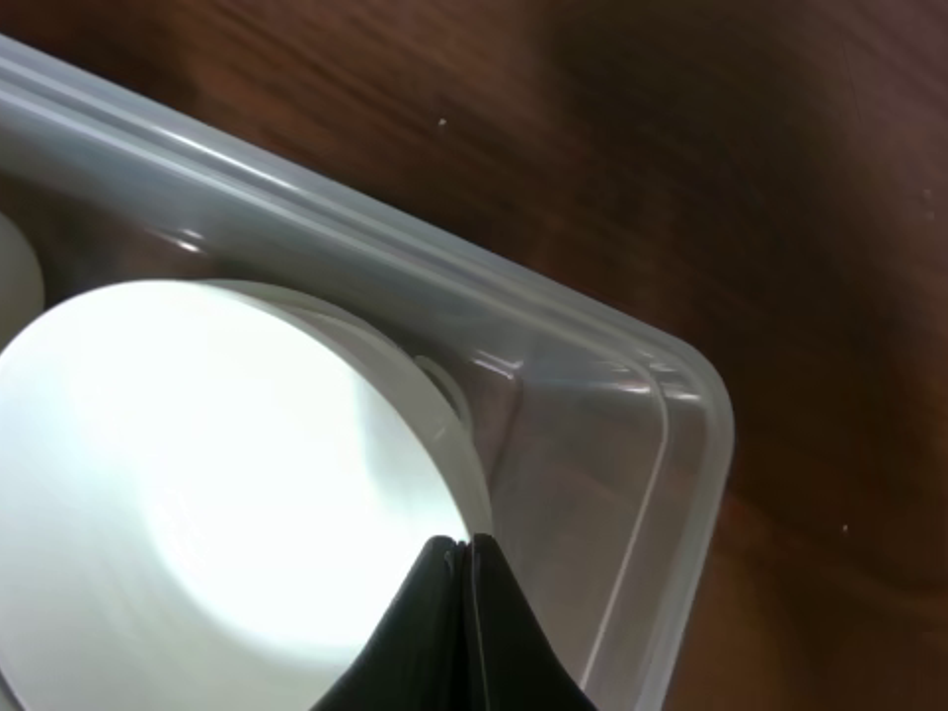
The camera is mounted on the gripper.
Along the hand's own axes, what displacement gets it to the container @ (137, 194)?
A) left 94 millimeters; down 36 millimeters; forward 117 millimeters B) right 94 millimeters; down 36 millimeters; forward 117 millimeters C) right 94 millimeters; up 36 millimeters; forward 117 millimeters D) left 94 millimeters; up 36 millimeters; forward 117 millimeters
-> D
